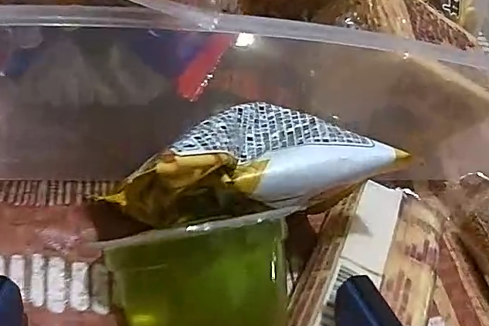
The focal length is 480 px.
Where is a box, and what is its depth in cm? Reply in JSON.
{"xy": [32, 90], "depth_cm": 12.4}
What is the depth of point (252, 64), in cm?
12.5
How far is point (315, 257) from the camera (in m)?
0.140
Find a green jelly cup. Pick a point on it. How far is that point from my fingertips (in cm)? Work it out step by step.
Where the fingertips would meet: pixel (180, 280), depth ≈ 13.1 cm
Green jelly cup: pixel (199, 293), depth ≈ 10.9 cm
Ahead = object depth - fingertip depth = 10.9 - 13.1 = -2.2 cm
Right of the fingertips ≈ 0.5 cm
Down from the fingertips ≈ -0.3 cm
Distance = √(ahead² + right² + down²) = √((-2.2)² + 0.5² + (-0.3)²) = 2.3 cm
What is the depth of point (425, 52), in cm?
13.0
